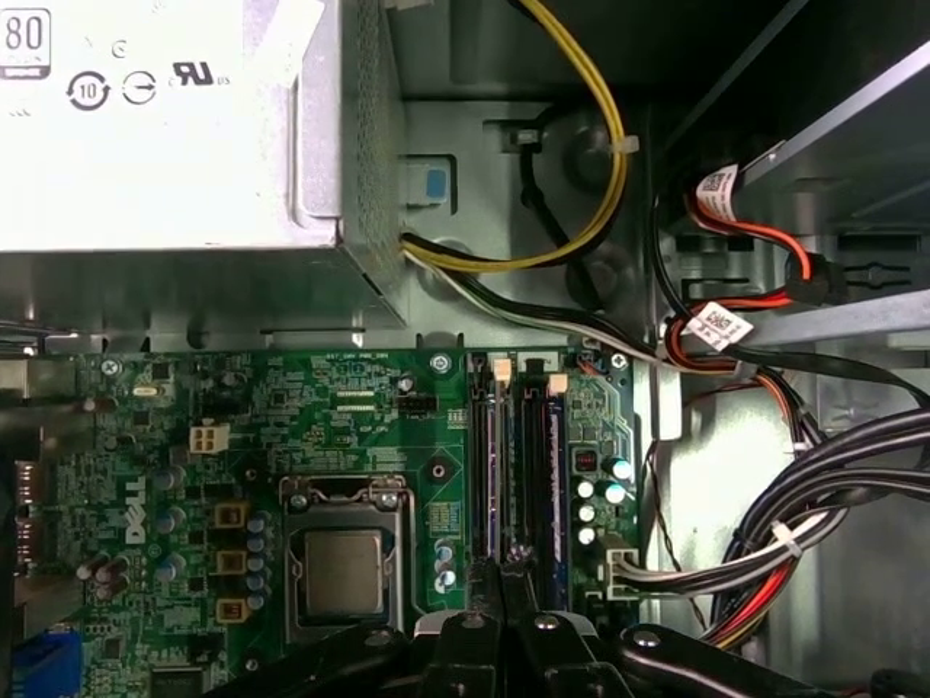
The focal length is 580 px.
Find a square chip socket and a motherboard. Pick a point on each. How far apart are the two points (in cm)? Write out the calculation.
Square chip socket: at (350, 537), depth ~ 22.5 cm
Motherboard: at (263, 502), depth ~ 23.0 cm
Offset in the image plane ~ 3.8 cm
Depth offset = 23.0 - 22.5 = 0.5 cm
Distance = sqrt(offset in the image plane**2 + depth offset**2) = sqrt(3.8**2 + 0.5**2) = 3.8 cm
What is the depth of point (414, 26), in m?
0.195
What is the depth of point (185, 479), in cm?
23.0
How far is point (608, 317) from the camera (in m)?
0.247
